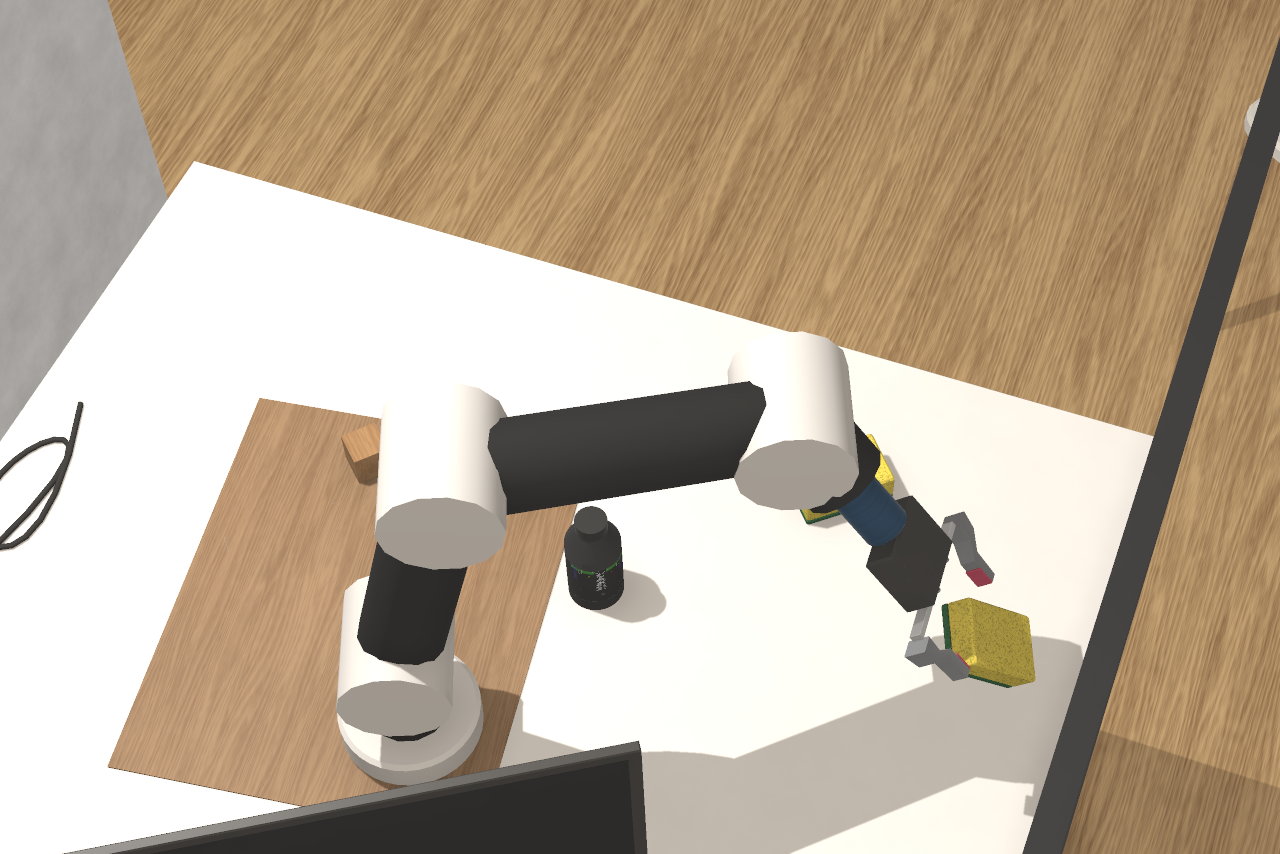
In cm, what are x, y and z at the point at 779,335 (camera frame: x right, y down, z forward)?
(11.1, -7.3, 171.7)

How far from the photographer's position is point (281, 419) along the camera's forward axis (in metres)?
2.156

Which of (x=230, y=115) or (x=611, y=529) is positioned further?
(x=230, y=115)

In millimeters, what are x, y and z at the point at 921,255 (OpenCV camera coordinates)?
(442, -269, 3398)

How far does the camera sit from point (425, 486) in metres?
1.574

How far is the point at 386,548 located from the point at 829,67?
7.229ft

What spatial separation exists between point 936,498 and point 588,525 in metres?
0.361

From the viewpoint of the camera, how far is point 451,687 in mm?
1826

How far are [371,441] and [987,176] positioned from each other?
167.5cm

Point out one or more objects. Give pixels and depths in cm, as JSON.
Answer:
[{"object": "bottle", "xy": [594, 560], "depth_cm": 195.2}, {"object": "block", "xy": [363, 451], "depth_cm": 208.6}]

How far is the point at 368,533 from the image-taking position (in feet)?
6.800

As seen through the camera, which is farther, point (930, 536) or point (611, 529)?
point (611, 529)

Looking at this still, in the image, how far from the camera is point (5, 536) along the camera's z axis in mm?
2079

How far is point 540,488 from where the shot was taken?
1.629 meters

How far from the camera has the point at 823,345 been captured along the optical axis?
1.720 meters

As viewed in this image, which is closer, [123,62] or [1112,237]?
[123,62]

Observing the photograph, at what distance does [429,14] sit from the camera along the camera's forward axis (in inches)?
147.67

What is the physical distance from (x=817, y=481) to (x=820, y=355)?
10.0 centimetres
